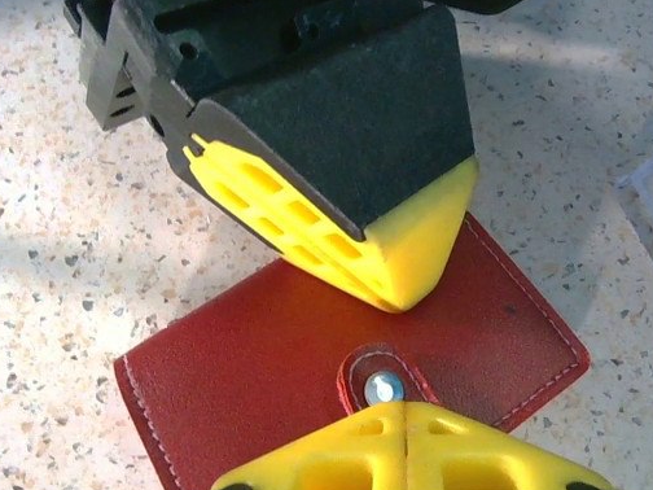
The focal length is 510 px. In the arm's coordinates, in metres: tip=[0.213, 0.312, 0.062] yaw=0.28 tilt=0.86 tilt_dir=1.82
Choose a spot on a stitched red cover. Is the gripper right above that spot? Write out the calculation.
Stitched red cover: at (272, 359)
Going straight down, the gripper lands at: (400, 438)
Gap right in the image ~ -0.032 m
Gap up in the image ~ 0.018 m
Image right, in the arm's axes = (cos(yaw), sin(yaw)) = (cos(0.28), sin(0.28)) = (0.961, 0.276)
Image up, in the arm's axes = (-sin(yaw), cos(yaw)) = (-0.276, 0.961)
Move = gap right * image right + gap up * image up = -0.032 * (0.961, 0.276) + 0.018 * (-0.276, 0.961) = (-0.036, 0.008) m
New position = tip + move = (0.213, 0.312) + (-0.036, 0.008) = (0.177, 0.320) m
Distance to move = sqrt((-0.036)**2 + 0.008**2) = 0.037 m
Lined up (within 0.02 m)? 0.037 >= 0.02, so no
